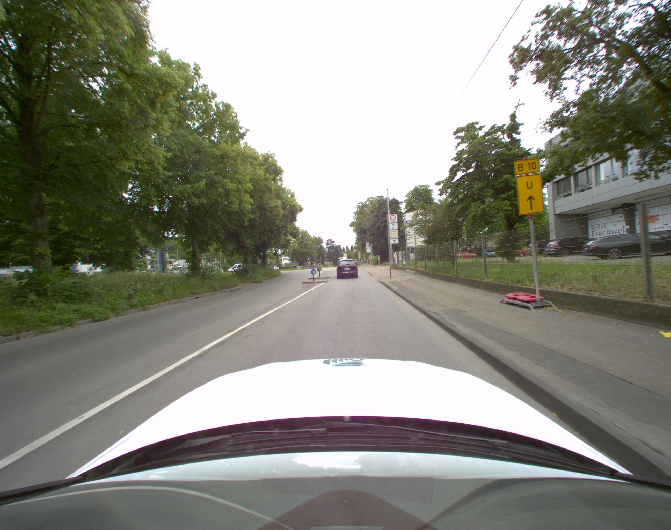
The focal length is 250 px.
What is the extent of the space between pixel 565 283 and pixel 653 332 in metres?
2.56

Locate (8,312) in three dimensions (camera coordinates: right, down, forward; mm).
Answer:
(-8382, 1213, 6344)

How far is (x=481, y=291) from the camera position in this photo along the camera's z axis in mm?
8864

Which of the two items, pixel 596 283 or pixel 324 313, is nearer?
pixel 596 283

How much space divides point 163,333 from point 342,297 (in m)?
6.59

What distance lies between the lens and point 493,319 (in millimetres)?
5446

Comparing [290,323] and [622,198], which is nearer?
[290,323]

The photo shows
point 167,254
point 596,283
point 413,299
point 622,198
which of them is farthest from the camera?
point 167,254

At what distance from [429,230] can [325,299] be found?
817 centimetres

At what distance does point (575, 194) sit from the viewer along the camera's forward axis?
24.7 m

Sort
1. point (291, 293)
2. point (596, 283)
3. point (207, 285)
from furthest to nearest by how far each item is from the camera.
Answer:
point (207, 285) → point (291, 293) → point (596, 283)

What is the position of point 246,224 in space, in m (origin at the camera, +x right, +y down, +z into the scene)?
(-7.79, -3.23, 20.88)

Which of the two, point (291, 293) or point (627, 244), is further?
point (291, 293)

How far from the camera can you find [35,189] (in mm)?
8333

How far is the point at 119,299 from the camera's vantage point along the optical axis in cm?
941

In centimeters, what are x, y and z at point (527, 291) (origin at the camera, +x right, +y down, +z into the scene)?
(508, 73, 680)

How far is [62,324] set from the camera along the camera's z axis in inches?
275

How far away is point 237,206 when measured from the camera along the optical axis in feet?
48.9

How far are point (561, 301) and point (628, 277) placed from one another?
4.78 ft

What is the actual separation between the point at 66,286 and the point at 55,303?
794 mm

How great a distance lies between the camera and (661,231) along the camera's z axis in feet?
13.1

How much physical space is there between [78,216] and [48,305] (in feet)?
25.3

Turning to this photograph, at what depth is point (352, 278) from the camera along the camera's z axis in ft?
67.4
